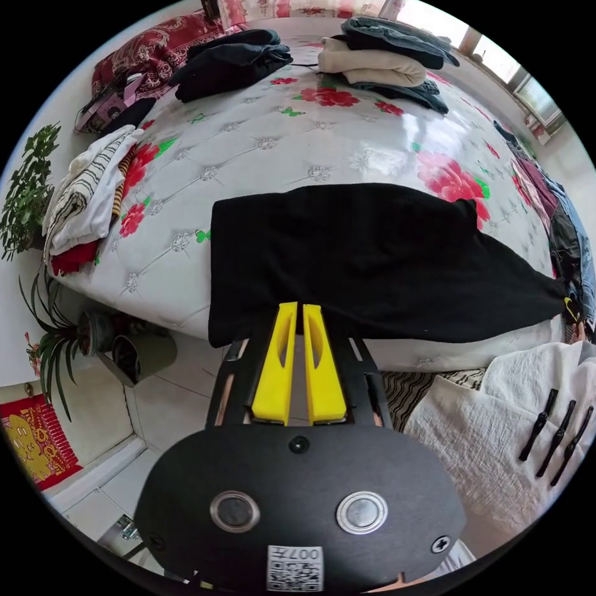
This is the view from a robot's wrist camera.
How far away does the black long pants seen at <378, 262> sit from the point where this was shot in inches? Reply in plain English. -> 7.4 inches or so.
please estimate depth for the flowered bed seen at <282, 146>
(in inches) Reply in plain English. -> Maybe 9.3 inches.
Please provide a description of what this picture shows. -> A gripper with yellow fingertips is positioned before a black garment laid on a floral-patterned surface, with stacks of folded clothing and green plants around it.
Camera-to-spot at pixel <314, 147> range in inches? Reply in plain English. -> About 9.3 inches from the camera.
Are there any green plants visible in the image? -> Yes, there are.
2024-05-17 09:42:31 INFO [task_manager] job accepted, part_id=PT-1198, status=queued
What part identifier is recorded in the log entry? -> The recorded part identifier is PT-1198.
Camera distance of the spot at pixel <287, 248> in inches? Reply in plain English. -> It's roughly 7.9 inches from the lens.
